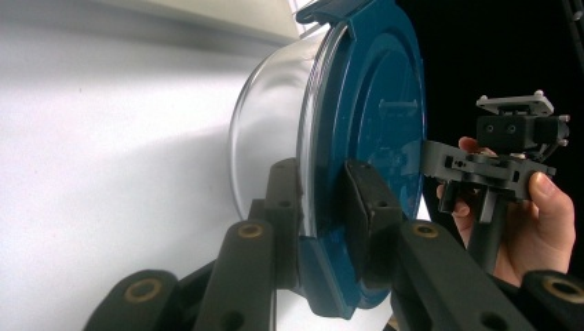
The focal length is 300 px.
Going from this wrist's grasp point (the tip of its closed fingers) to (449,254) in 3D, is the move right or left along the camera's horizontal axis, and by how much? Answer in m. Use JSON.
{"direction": "right", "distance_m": 0.022}

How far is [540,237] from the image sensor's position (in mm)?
234

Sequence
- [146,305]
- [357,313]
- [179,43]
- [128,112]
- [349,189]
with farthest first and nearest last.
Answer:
[357,313] > [179,43] > [128,112] > [349,189] > [146,305]

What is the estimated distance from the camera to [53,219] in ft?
0.457

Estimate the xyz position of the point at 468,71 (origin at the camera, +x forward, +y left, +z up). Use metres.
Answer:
(1.016, -0.612, 0.322)

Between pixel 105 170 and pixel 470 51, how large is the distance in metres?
1.170

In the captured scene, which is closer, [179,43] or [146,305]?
[146,305]

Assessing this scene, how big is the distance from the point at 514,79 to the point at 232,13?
1055 millimetres

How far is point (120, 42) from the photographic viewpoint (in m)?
0.183

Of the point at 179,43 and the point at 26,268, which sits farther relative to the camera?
the point at 179,43

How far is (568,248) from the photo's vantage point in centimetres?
22.9

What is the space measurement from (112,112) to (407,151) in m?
0.185

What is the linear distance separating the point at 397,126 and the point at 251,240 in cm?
14.9

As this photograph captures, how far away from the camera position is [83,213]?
14.9 centimetres

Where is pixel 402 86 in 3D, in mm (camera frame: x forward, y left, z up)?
(183, -69, 48)

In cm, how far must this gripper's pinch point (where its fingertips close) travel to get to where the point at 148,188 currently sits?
11.5

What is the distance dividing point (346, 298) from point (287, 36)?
0.266m

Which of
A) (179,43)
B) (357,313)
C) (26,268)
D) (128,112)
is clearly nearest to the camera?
(26,268)

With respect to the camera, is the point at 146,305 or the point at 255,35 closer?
the point at 146,305

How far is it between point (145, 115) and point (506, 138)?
0.906 feet

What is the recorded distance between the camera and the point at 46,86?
0.149m

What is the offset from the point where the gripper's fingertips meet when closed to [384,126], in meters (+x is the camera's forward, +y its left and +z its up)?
(0.063, -0.045, 0.029)

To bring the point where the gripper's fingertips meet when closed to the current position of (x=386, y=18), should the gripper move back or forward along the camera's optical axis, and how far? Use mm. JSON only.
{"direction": "forward", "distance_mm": 32}

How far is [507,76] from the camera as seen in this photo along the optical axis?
96.1 centimetres

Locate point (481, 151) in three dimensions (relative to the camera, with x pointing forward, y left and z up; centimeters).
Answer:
(26.4, -17.0, 1.2)

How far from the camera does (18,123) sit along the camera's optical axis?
0.452 feet

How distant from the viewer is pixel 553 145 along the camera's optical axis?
231 millimetres
